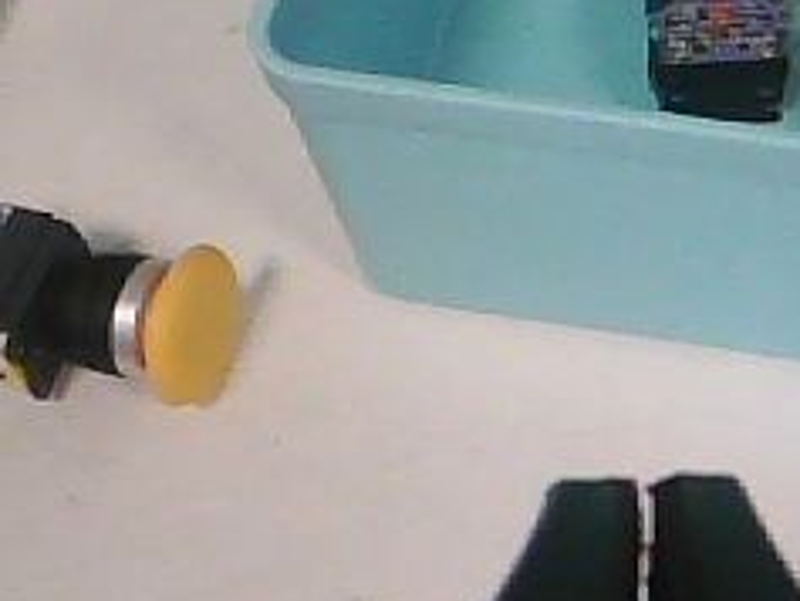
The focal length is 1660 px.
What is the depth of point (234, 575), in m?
0.380
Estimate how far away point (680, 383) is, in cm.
40.9
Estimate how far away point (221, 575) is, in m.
0.380
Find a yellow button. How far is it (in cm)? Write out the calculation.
Pixel: (194, 305)
Opposite edges: (190, 251), (190, 403)
Size in pixels = 403 − 251 = 152 px
Actual size ≈ 3.6 cm
Distance from the camera = focal length × actual size ÷ size in pixels = 1660 × 3.6 ÷ 152 = 39.3 cm
